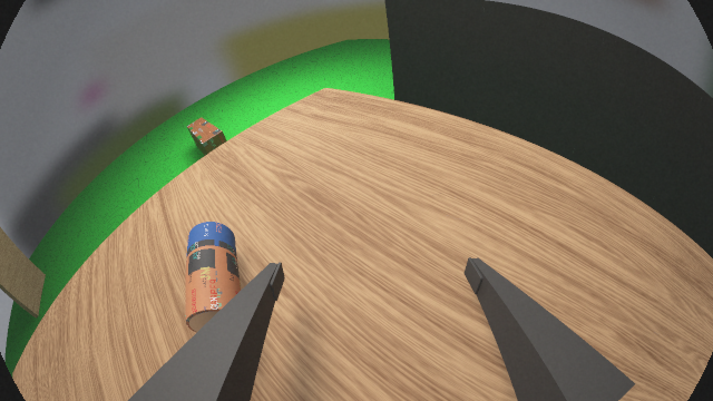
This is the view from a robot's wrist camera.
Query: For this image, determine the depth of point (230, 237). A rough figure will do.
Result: Estimated at 13 centimetres.
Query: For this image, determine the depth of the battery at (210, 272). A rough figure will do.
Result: Estimated at 10 centimetres.
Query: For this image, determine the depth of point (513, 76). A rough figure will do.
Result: Estimated at 31 centimetres.
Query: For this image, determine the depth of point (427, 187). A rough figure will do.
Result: Estimated at 17 centimetres.
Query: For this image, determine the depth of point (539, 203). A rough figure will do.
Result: Estimated at 14 centimetres.
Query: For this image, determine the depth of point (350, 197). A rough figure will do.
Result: Estimated at 17 centimetres.
